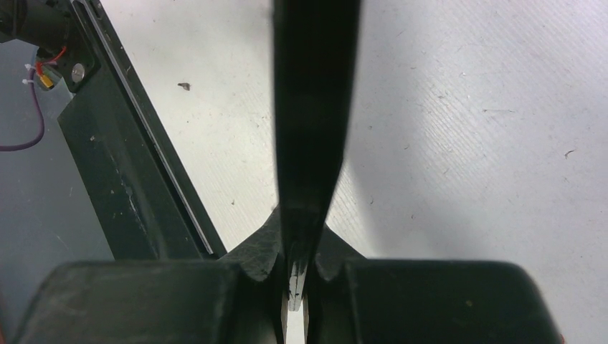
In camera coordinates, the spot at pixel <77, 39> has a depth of 470 mm.
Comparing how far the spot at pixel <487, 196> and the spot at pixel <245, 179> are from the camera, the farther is the spot at pixel <245, 179>.
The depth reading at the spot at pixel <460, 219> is 259 mm.
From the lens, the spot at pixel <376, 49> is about 293 mm away.
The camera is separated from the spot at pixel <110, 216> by 430 mm.
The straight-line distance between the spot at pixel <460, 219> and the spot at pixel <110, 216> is 435 mm.
